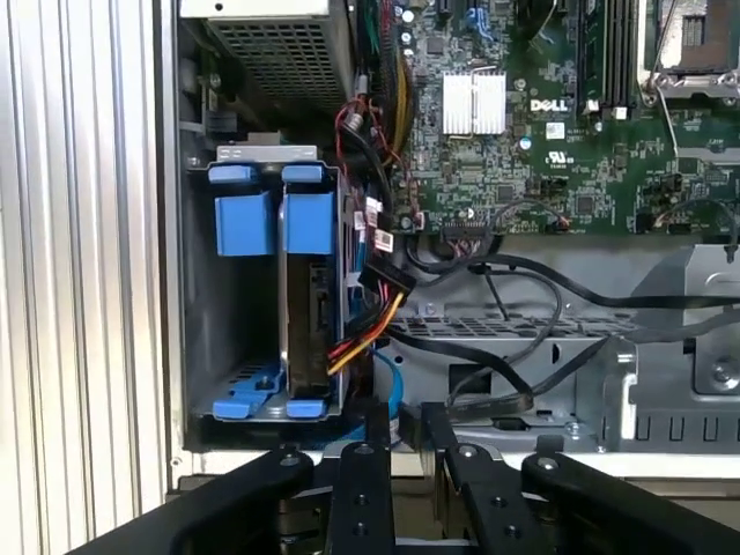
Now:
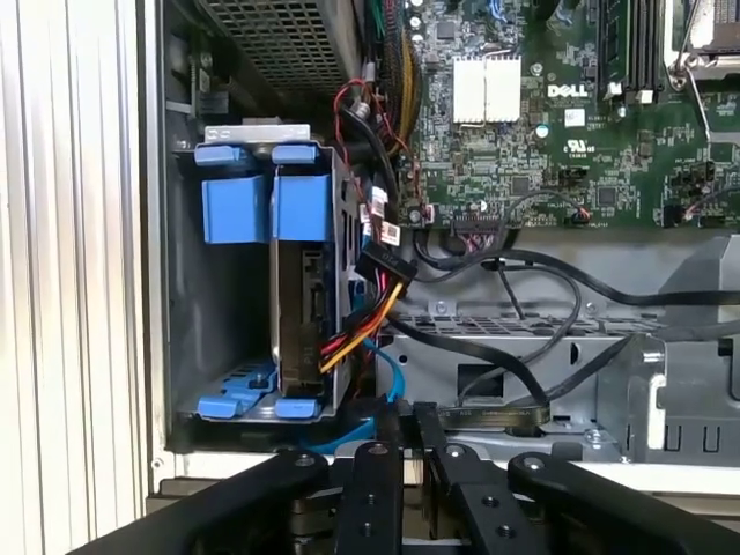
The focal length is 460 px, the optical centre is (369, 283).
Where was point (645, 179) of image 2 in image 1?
[620, 189]
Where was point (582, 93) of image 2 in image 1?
[562, 107]
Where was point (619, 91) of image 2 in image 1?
[596, 108]
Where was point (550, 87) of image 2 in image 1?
[533, 101]
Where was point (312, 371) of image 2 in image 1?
[320, 374]
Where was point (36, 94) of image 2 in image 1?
[30, 99]
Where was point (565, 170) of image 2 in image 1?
[547, 180]
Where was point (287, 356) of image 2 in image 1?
[295, 360]
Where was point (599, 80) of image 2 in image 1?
[578, 96]
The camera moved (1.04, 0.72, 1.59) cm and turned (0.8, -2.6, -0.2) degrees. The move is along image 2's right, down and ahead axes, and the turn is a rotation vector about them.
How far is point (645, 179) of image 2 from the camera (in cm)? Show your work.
Same point in image 1: (620, 189)
Lens distortion: small
Corrected for the turn = (620, 189) rotated by (-0.8, 2.6, 0.2) degrees = (647, 194)
Disparity in y = 194 - 179 = 15 px
Pixels from centre = 194 - 283 = -89 px
Depth = (focal length * move down - pixels from centre * move ahead) / disparity = (460 * 0.72 - (-89) * 1.59) / 15 = (331.2 - (-141.51)) / 15 = 472.71 / 15 = 31.5 cm
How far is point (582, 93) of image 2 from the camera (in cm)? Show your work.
Same point in image 1: (562, 107)
Lens distortion: small
Corrected for the turn = (562, 107) rotated by (-0.8, 2.6, 0.2) degrees = (587, 112)
Disparity in y = 112 - 93 = 19 px
Pixels from centre = 112 - 283 = -171 px
Depth = (focal length * move down - pixels from centre * move ahead) / disparity = (460 * 0.72 - (-171) * 1.59) / 19 = (331.2 - (-271.89)) / 19 = 603.09 / 19 = 31.7 cm
